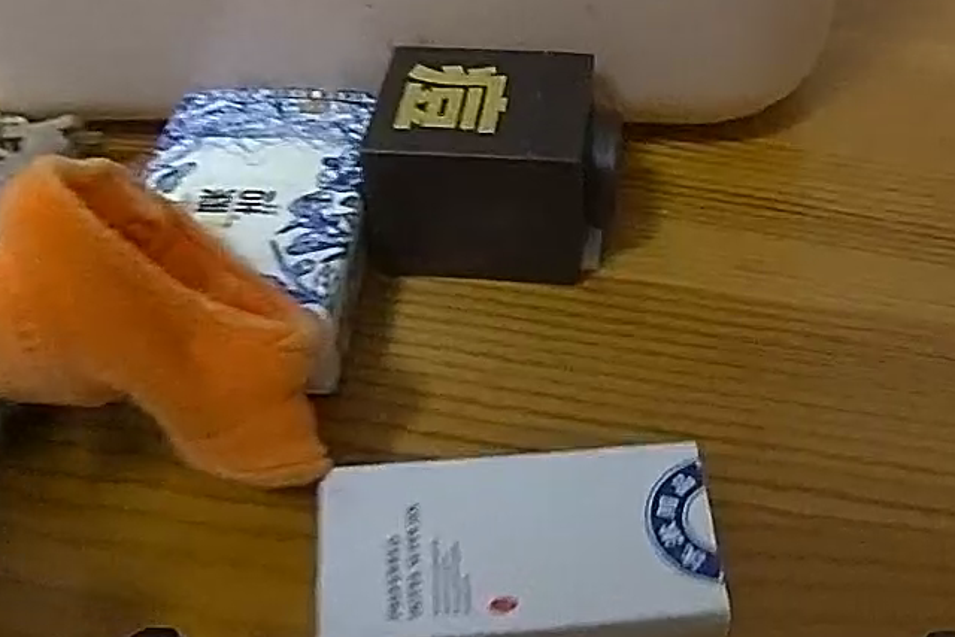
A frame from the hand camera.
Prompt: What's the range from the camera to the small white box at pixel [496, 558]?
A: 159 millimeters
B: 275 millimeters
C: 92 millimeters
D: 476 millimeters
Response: A

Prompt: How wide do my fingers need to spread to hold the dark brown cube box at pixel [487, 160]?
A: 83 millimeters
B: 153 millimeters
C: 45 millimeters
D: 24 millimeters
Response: C

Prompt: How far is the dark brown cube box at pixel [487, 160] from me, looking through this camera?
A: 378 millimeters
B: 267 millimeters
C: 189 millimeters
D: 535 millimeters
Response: C

